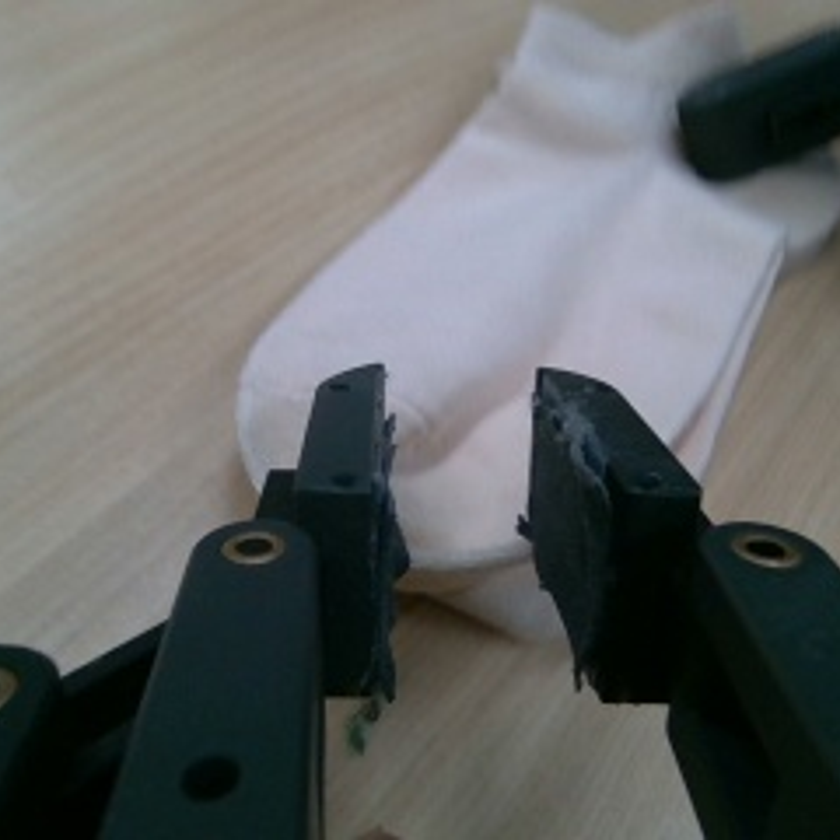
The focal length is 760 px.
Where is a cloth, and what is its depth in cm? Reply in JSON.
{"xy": [558, 253], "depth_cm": 16.8}
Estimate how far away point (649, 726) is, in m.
0.116
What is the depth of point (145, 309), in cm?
14.3
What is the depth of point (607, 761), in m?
0.112
